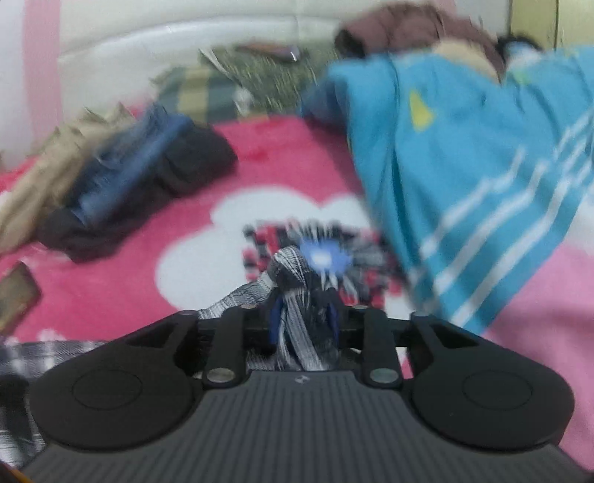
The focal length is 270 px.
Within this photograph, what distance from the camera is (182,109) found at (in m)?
0.45

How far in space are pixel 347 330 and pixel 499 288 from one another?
11.6 cm

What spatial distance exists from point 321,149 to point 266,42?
0.45 metres

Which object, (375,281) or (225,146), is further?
(225,146)

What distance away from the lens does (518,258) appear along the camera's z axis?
13.1 cm

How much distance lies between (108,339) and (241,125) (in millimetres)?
389

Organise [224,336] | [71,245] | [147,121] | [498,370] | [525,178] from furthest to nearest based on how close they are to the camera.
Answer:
[147,121], [71,245], [525,178], [224,336], [498,370]

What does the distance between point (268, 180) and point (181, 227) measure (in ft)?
0.40

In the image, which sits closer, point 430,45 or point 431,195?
point 431,195

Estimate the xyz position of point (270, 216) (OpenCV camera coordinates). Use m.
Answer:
(-0.029, -0.012, 0.277)

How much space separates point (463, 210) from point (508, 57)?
961 millimetres

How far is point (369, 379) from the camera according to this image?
0.06 m

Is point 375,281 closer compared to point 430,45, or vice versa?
point 375,281

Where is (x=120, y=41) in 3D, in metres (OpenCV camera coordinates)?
(-0.432, -0.450, 0.446)

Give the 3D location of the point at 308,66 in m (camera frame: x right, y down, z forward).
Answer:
(0.018, -0.333, 0.501)

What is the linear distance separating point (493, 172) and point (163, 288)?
11.32 inches

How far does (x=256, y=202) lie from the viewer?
29.6cm

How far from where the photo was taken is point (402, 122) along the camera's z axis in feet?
0.86

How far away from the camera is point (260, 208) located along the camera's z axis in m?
0.29

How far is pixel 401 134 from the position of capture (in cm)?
25.5

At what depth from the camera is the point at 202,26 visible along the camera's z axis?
522 mm

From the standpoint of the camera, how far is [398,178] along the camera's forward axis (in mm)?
238

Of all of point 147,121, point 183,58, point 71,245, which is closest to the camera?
point 71,245
